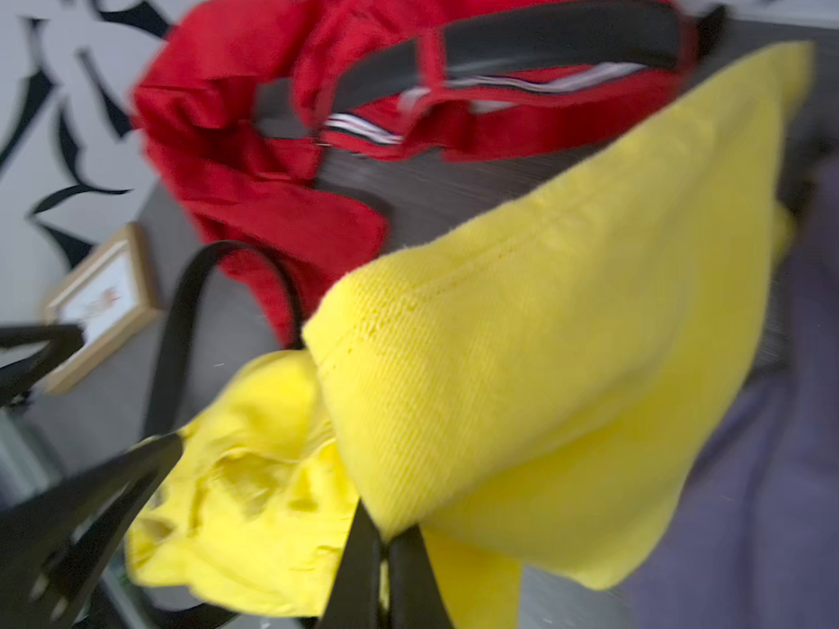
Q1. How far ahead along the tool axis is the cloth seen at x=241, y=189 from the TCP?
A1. I'd say 14.3 inches.

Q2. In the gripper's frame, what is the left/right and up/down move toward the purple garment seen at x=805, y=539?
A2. About 9.9 inches right and 5.4 inches down.

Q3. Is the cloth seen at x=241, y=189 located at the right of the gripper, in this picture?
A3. No

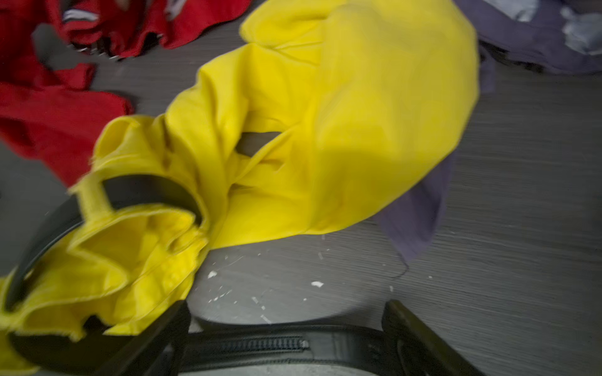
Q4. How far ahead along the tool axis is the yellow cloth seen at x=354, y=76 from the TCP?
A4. I'd say 5.2 inches.

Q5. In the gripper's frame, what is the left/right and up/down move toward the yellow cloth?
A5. About 2.0 inches right and 3.5 inches up.

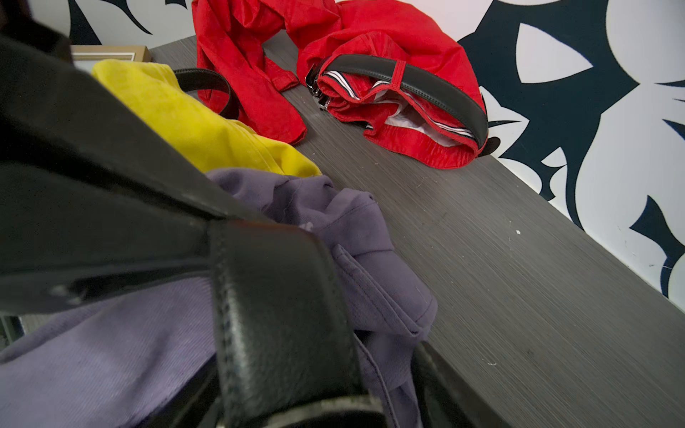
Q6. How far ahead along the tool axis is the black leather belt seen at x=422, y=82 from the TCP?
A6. I'd say 11.5 inches.

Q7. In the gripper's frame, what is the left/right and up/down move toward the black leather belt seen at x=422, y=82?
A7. About 4.6 inches right and 3.7 inches up.

